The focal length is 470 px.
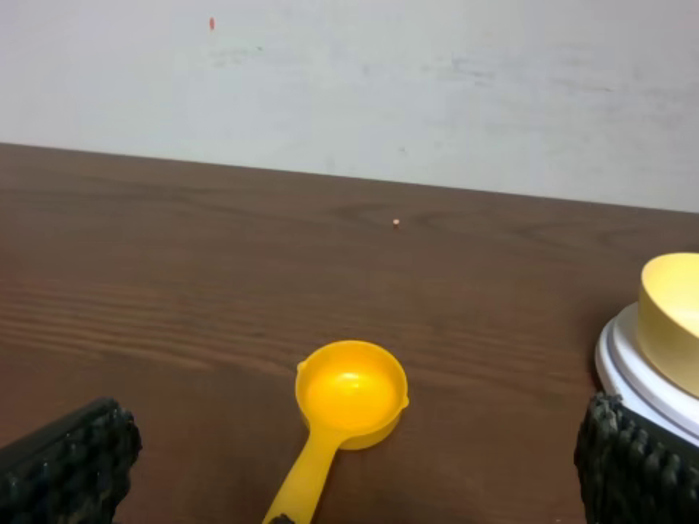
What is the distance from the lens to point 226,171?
584 mm

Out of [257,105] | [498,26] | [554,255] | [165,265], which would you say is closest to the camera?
[165,265]

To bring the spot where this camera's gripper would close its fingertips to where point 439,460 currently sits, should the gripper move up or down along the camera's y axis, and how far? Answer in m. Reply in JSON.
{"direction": "down", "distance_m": 0.078}

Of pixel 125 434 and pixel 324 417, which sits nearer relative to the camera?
pixel 125 434

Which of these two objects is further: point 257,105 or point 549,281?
point 257,105

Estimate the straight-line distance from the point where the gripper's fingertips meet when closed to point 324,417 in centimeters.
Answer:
19.7

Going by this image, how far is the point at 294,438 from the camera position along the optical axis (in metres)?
0.271

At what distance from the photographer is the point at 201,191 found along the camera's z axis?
532 mm

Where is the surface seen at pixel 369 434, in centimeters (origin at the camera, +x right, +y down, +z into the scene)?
(1.1, 9.4, 25.8)

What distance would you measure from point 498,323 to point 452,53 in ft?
1.059

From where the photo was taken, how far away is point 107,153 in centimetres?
60.1

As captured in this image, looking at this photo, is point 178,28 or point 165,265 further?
point 178,28

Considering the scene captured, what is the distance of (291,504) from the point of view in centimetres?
22.4

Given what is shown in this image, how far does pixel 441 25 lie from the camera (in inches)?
20.14

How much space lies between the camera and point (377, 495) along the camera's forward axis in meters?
0.245

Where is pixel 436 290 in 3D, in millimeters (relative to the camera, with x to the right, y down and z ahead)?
(74, 24, 402)

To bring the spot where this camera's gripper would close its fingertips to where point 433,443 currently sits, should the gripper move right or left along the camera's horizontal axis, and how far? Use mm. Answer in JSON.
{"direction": "right", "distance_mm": 47}

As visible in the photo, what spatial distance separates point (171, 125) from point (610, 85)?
0.526 m

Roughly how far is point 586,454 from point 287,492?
0.568 feet

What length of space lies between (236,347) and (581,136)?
478 mm

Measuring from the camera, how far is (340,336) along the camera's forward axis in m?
0.345

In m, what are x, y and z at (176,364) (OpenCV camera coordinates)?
(-0.113, 0.067, 0.313)

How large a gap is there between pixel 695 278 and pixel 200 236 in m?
0.406

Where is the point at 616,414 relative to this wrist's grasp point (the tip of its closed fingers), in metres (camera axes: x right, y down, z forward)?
(0.048, -0.006, -0.010)

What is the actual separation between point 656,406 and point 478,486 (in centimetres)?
12.2

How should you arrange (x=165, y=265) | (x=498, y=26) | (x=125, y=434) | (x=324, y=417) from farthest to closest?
1. (x=498, y=26)
2. (x=165, y=265)
3. (x=324, y=417)
4. (x=125, y=434)

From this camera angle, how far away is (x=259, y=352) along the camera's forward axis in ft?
1.072
